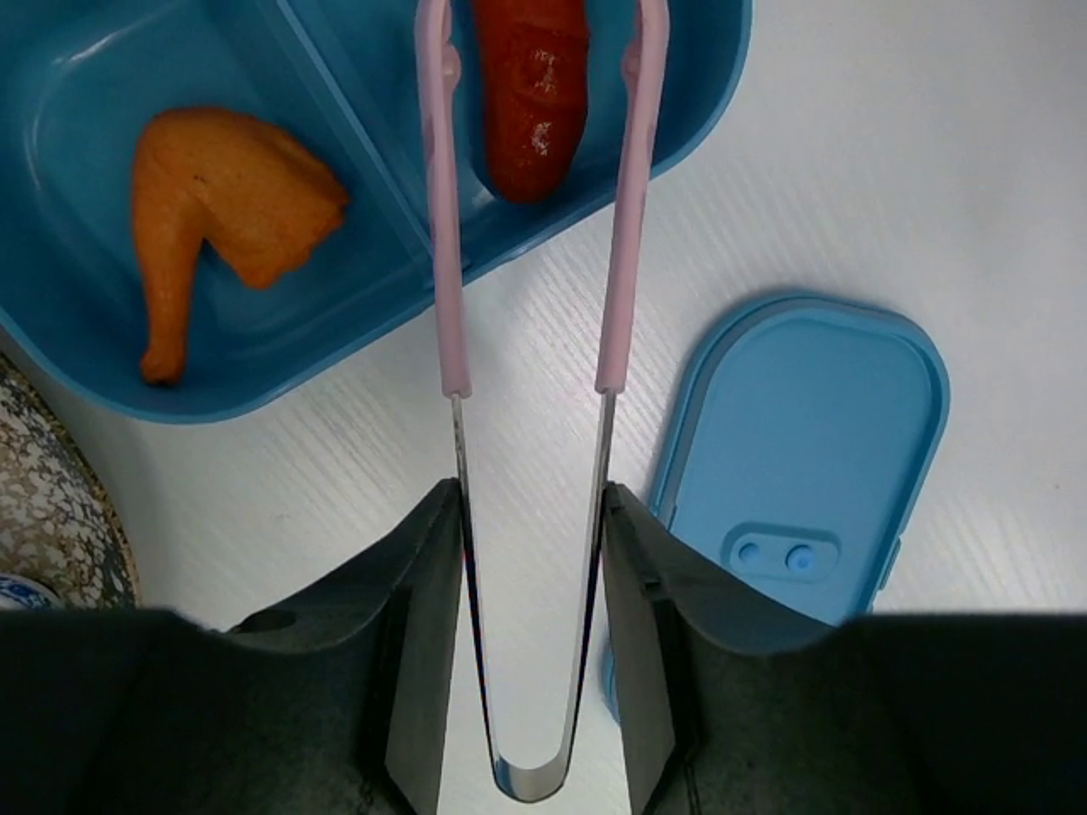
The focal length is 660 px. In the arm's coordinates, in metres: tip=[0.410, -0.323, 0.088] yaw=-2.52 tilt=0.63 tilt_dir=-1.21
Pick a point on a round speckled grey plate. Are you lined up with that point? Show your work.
Round speckled grey plate: pixel (61, 539)
Where the gripper would land, going straight down: (498, 414)
Gap right in the image ≈ -0.131 m
Gap up in the image ≈ -0.032 m
Image right, in the arm's axes = (cos(yaw), sin(yaw)) = (cos(-2.52), sin(-2.52)) = (-0.813, -0.582)
Image up, in the arm's axes = (-sin(yaw), cos(yaw)) = (0.582, -0.813)
Move = gap right × image right + gap up × image up = -0.131 × (-0.813, -0.582) + (-0.032) × (0.582, -0.813) = (0.088, 0.102) m
Target = tip + move = (0.410, -0.323) + (0.088, 0.102) = (0.498, -0.221) m
Length of the move = √(0.088² + 0.102²) = 0.135 m
Lined up (within 0.02 m)? 0.135 ≥ 0.02, so no
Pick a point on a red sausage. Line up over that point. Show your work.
Red sausage: pixel (534, 41)
Where the gripper would land, going straight down: (498, 414)
Gap right in the image ≈ 0.005 m
Gap up in the image ≈ 0.103 m
Image right, in the arm's axes = (cos(yaw), sin(yaw)) = (cos(-2.52), sin(-2.52)) = (-0.813, -0.582)
Image up, in the arm's axes = (-sin(yaw), cos(yaw)) = (0.582, -0.813)
Move = gap right × image right + gap up × image up = 0.005 × (-0.813, -0.582) + 0.103 × (0.582, -0.813) = (0.056, -0.087) m
Target = tip + move = (0.410, -0.323) + (0.056, -0.087) = (0.466, -0.410) m
Length of the move = √(0.056² + (-0.087)²) = 0.103 m
Lined up already (within 0.02 m)? 0.103 ≥ 0.02, so no
